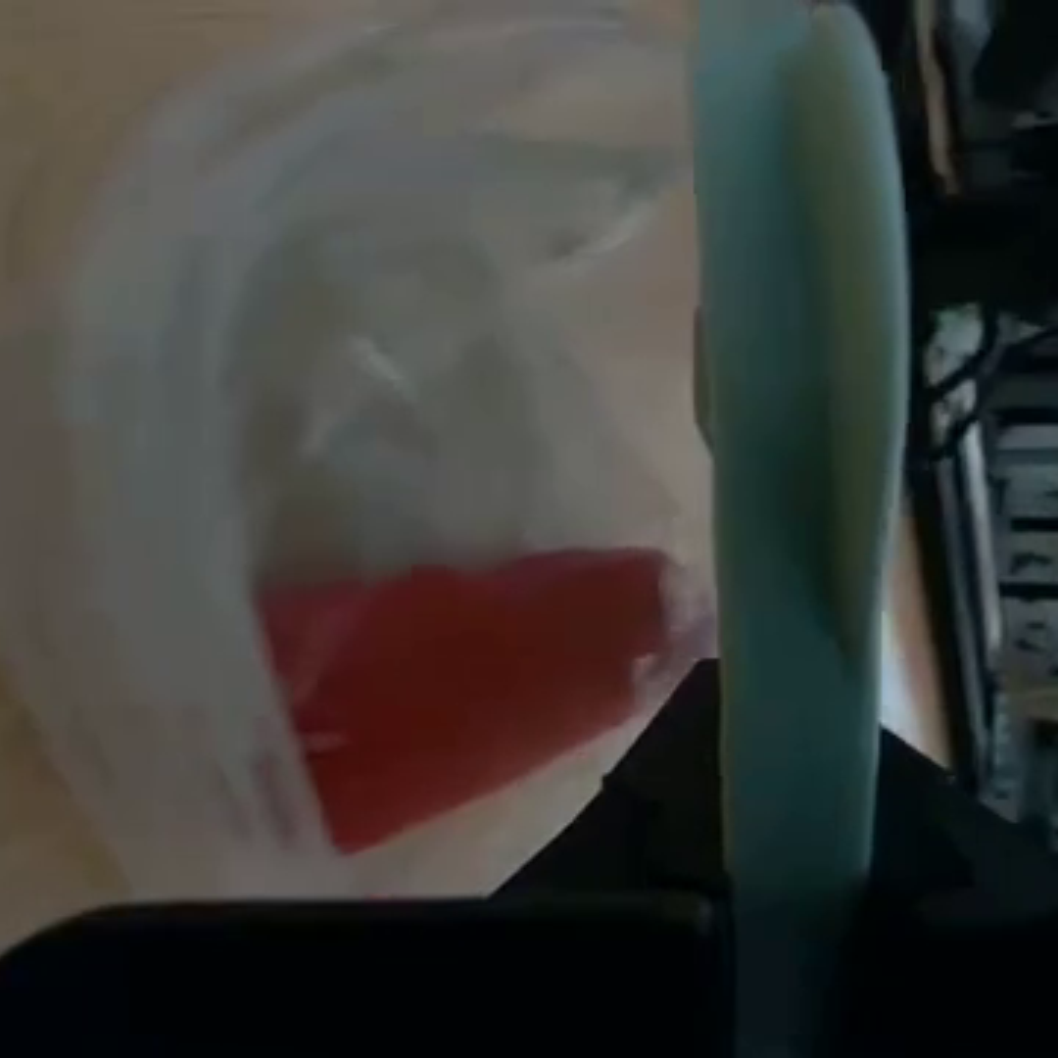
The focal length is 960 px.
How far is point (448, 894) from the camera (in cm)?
21.1
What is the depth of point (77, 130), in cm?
13.8
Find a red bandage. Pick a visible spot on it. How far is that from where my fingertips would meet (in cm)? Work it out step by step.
Where the fingertips would meet: at (747, 696), depth ~ 10.9 cm
Red bandage: at (454, 706), depth ~ 18.6 cm
Forward = object depth - fingertip depth = 18.6 - 10.9 = 7.7 cm
Right of the fingertips ~ -5.0 cm
Down from the fingertips ~ 1.5 cm
Straight-line distance = sqrt(forward**2 + right**2 + down**2) = sqrt(7.7**2 + (-5.0)**2 + 1.5**2) = 9.3 cm
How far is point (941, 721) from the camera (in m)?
0.61
